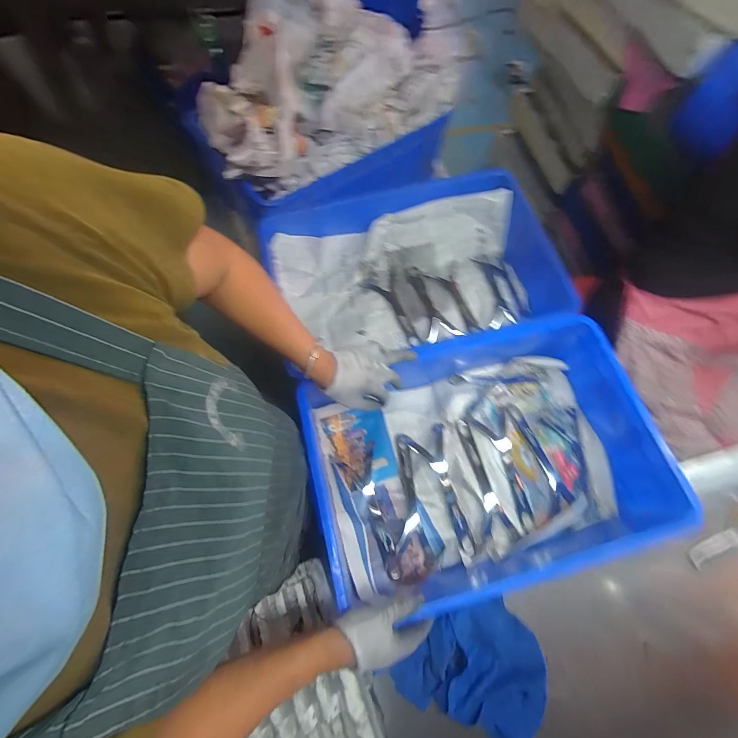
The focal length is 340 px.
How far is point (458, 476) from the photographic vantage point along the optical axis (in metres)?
0.601

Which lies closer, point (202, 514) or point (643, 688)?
point (202, 514)

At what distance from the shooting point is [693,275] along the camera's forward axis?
0.664 meters

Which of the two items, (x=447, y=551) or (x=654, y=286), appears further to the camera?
(x=654, y=286)

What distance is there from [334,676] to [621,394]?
24.94 inches

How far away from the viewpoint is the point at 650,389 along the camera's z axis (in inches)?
28.49

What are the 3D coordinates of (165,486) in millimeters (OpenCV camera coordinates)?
(-133, 77, 223)

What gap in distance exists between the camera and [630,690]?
2.139 feet

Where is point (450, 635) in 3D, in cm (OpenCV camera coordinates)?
(13.2, 43.0, 55.0)

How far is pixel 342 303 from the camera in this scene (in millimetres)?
709

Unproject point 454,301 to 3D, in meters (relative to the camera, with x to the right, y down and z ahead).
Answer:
(0.174, -0.138, 0.695)

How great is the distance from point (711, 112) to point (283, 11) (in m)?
1.036

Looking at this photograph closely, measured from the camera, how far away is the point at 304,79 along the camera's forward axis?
0.735m

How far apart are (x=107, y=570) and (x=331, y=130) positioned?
0.865 metres

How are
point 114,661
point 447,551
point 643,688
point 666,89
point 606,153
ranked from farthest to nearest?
point 606,153 > point 666,89 > point 643,688 > point 447,551 > point 114,661

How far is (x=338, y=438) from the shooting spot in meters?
0.638

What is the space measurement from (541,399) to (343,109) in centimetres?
73.9

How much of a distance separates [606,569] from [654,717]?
30.8 centimetres

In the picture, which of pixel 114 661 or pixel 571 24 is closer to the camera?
pixel 114 661

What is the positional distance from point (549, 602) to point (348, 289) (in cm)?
88.6

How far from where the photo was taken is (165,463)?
221mm

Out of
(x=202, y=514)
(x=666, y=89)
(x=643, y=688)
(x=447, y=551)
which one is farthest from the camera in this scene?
(x=666, y=89)

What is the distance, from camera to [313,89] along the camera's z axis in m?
0.737
